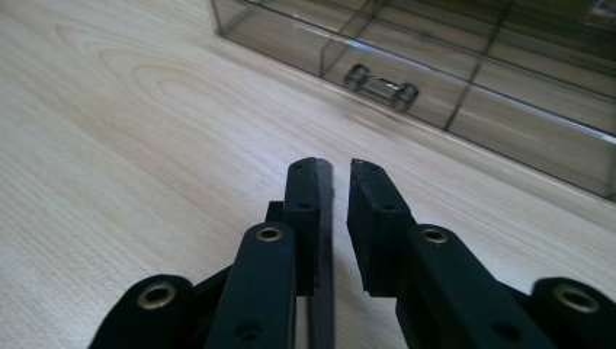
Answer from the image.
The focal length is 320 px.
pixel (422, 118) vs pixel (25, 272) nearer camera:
pixel (25, 272)
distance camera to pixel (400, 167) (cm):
14.3
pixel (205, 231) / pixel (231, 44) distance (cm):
12.3
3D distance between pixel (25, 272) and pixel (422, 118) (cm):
18.0
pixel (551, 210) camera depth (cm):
13.2
